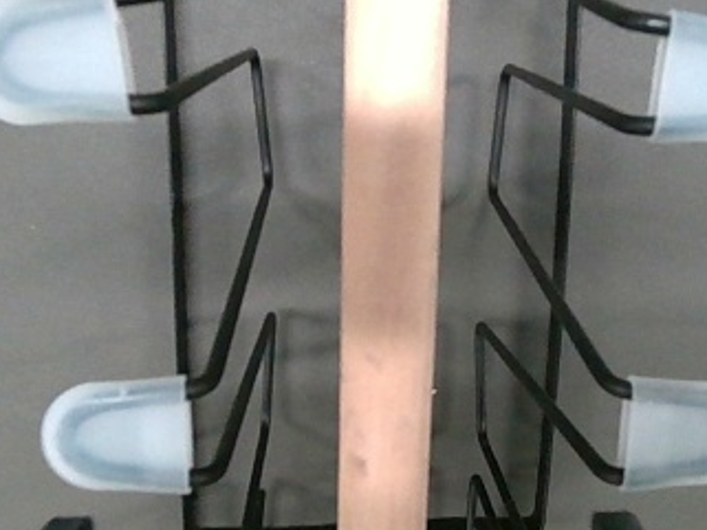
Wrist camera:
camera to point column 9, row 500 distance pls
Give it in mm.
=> 317 millimeters
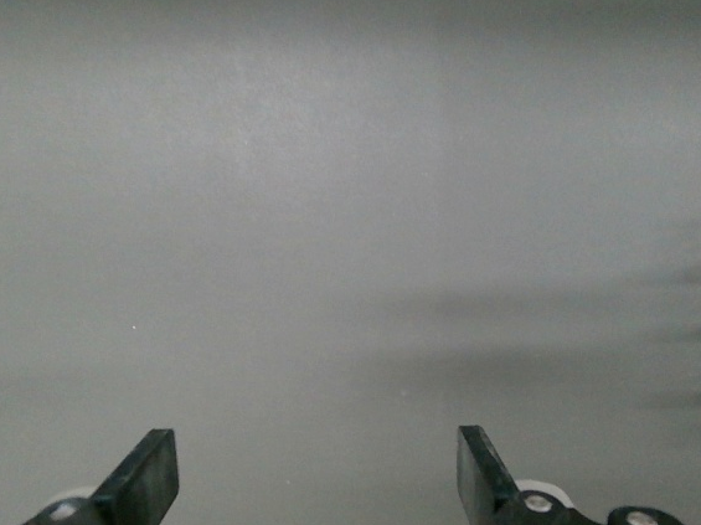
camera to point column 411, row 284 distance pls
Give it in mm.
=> 536 millimeters
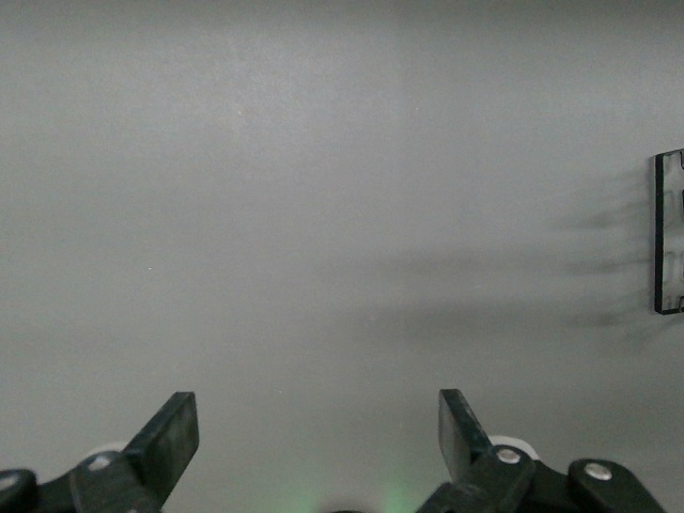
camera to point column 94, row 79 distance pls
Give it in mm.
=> 528 millimeters
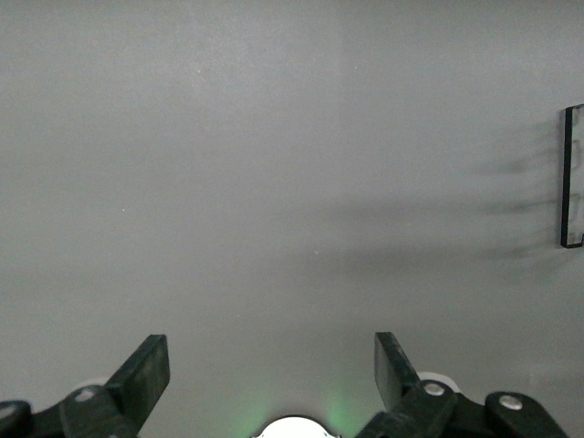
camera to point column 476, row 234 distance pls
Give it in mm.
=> 579 millimeters
